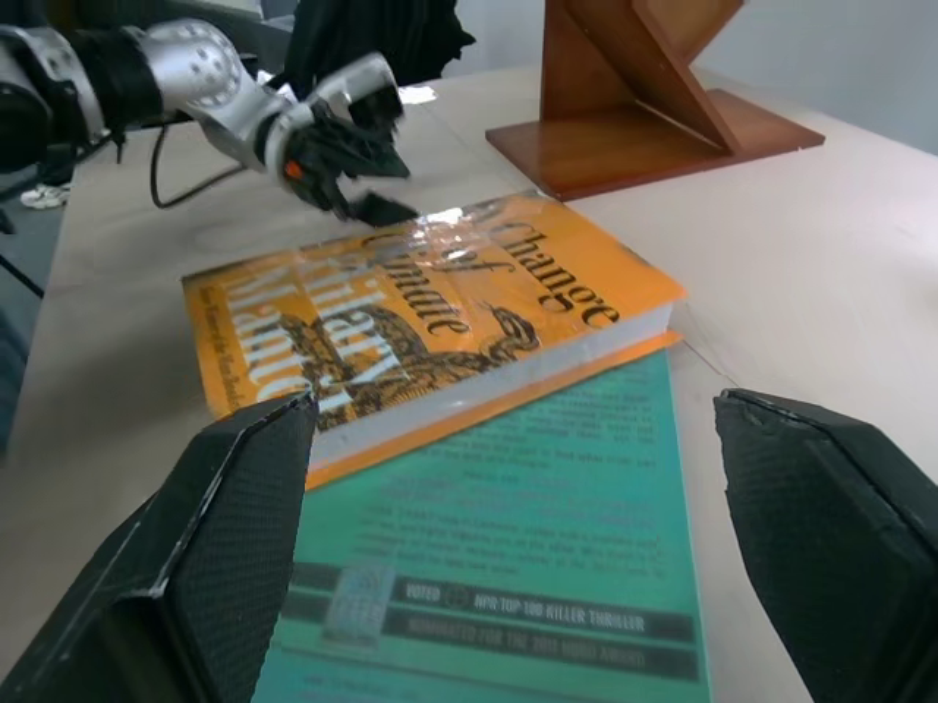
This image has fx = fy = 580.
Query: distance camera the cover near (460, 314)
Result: 10.9 inches
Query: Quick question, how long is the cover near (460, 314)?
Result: 8.8 inches
